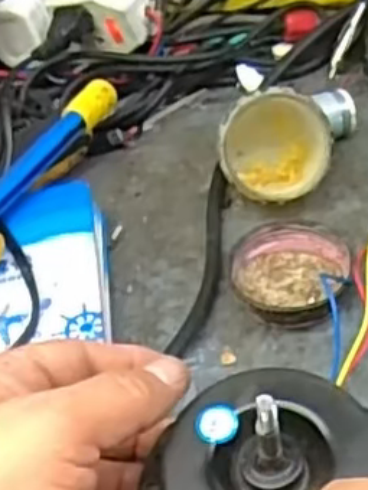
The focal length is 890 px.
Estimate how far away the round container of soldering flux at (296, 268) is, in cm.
45.1
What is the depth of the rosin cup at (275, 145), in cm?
49.2
